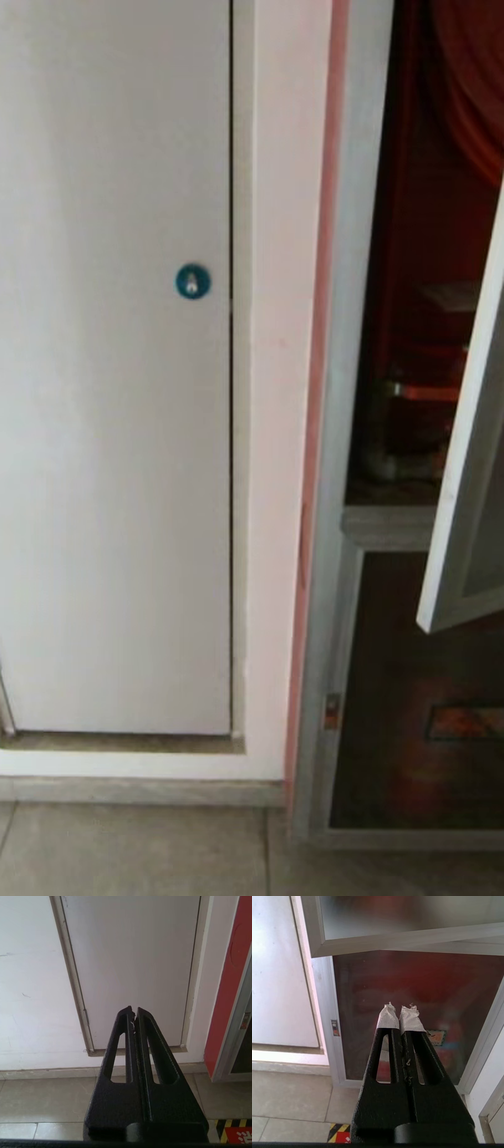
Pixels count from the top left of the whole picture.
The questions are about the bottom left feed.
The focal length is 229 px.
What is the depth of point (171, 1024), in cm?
115.6
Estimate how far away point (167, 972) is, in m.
0.97
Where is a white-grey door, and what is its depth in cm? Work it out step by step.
Position in the image: (135, 966)
Opposite edges: (77, 973), (189, 973)
Size in the image = 189 - 77 = 112 px
True size ≈ 48.2 cm
Distance from the camera = focal length × true size / size in the image = 229 × 48.2 / 112 = 98.6 cm
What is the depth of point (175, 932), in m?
0.86
